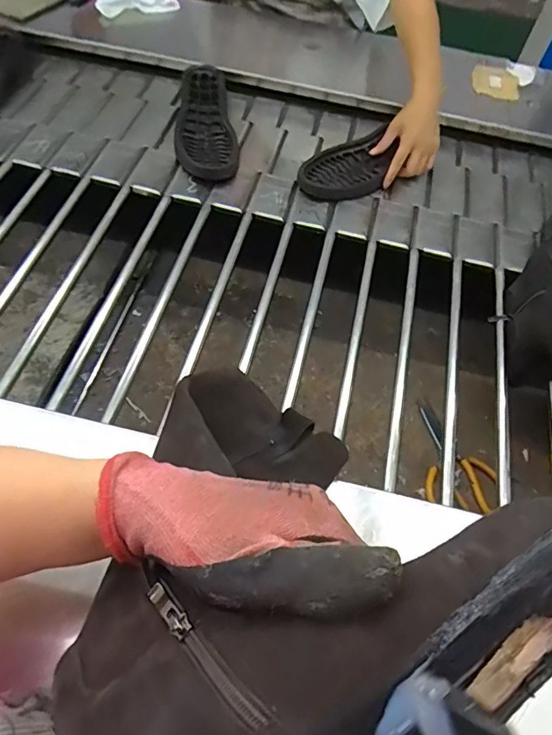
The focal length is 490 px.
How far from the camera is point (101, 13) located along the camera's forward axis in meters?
0.90

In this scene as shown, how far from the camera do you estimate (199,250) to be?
860 mm

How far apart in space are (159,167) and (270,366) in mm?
370

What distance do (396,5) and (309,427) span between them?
2.448 ft

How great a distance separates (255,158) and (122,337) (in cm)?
36.9

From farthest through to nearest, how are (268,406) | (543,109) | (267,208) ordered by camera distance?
1. (543,109)
2. (267,208)
3. (268,406)

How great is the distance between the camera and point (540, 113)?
5.853ft

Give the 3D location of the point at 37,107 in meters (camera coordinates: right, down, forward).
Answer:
(-0.400, -0.435, 0.817)

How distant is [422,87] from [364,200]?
0.621 feet

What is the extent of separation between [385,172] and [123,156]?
0.41m

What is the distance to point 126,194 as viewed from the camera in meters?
0.72

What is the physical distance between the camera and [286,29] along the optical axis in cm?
101.3

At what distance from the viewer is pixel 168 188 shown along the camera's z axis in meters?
0.74

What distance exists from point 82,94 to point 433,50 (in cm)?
58.5

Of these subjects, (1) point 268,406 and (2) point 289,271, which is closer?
(1) point 268,406

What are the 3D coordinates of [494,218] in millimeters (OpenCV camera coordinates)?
(344, -235, 768)

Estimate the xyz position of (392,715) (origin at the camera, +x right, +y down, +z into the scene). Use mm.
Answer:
(39, 117, 164)

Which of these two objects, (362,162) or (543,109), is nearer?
(362,162)

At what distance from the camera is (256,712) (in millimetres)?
180

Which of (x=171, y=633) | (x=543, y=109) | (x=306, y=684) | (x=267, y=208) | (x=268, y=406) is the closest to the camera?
(x=306, y=684)

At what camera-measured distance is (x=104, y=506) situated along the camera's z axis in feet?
0.76

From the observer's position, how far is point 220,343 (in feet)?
2.62
